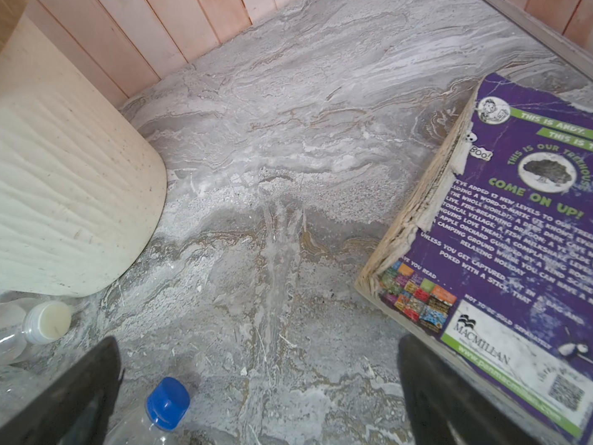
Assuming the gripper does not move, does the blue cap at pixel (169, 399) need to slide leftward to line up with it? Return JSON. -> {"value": false}
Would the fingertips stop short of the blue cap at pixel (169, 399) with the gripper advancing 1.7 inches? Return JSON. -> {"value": true}
